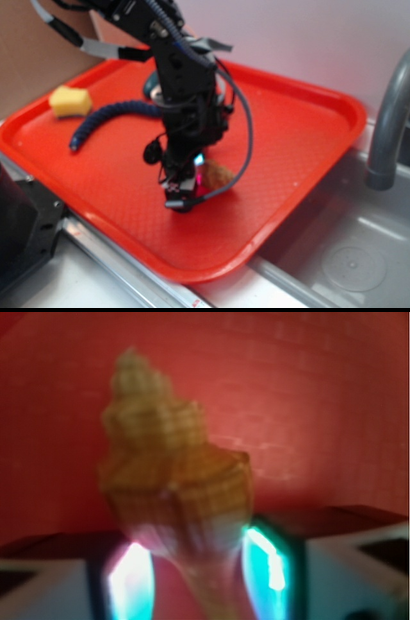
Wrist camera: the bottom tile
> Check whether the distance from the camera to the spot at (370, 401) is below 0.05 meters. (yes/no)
No.
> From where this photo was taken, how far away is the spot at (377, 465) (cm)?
7.8 centimeters.
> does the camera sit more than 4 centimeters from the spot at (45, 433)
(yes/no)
Yes.
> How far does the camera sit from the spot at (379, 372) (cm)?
7.6 centimeters.
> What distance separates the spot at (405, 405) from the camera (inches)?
3.0 inches.
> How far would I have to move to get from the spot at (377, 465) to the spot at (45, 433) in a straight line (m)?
0.125 meters.
